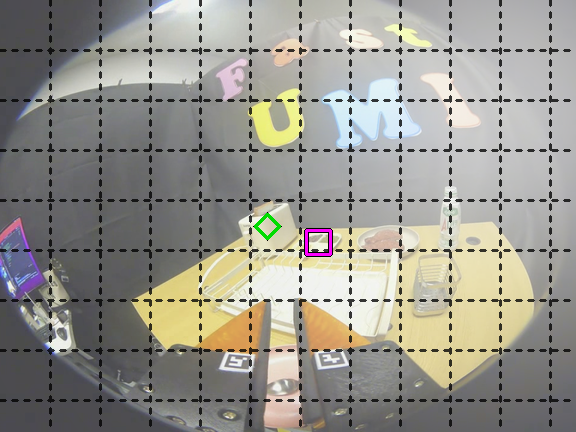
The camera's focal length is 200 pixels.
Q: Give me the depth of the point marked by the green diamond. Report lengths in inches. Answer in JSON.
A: {"estimate_in": 26.6}
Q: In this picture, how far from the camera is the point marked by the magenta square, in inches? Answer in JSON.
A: {"estimate_in": 27.9}
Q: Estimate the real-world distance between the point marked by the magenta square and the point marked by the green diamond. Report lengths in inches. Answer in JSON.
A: {"estimate_in": 7.7}
